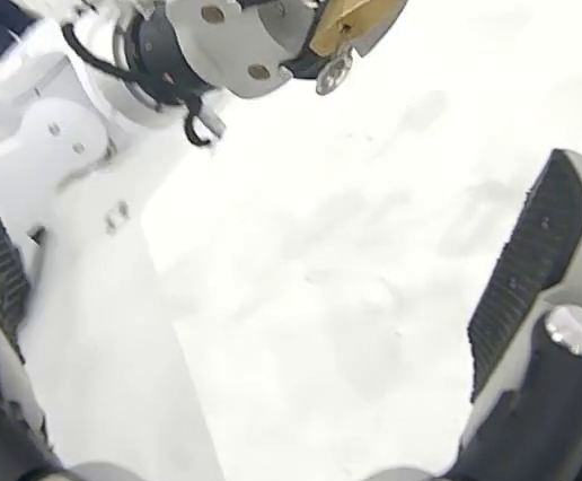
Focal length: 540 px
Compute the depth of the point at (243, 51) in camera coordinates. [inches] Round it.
It's 11 inches away.

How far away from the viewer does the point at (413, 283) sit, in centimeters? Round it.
It's roughly 37 centimeters from the lens.

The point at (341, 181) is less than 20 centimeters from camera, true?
no

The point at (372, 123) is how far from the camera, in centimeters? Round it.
Close to 45 centimeters.

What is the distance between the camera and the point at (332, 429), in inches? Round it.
15 inches or so.

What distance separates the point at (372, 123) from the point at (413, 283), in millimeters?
Estimated: 151 millimeters.

